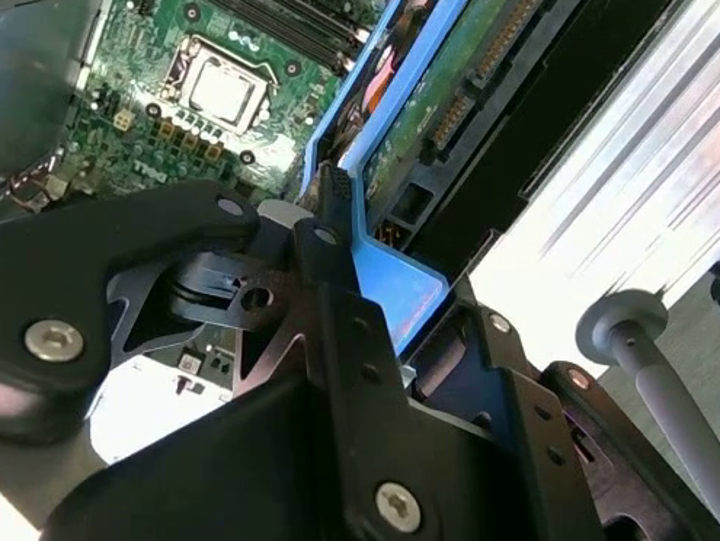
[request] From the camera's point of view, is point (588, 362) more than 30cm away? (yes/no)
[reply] yes
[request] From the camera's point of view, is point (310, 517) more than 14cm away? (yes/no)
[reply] no
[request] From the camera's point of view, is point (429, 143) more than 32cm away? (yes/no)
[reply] no
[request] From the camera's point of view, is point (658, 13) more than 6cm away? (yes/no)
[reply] yes
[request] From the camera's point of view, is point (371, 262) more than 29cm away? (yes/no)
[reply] no
